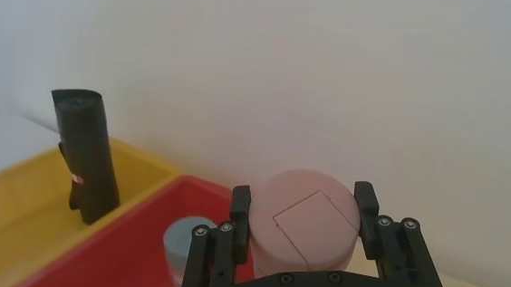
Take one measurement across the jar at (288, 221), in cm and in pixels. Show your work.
Actual span ≈ 4.7 cm
Edge pixels: (250, 225), (359, 216)
Span in pixels = √((359 - 250)² + (225 - 216)²) = 109 px
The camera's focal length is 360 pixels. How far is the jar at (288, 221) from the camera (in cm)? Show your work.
Distance from the camera = focal length · actual span / span in pixels = 360 · 4.7 / 109 = 15.5 cm
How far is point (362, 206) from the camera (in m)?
0.158
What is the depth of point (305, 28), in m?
0.323
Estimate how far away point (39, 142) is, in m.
0.588
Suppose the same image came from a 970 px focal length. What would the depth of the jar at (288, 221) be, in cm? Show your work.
Distance from the camera = focal length · actual span / span in pixels = 970 · 4.7 / 109 = 41.8 cm
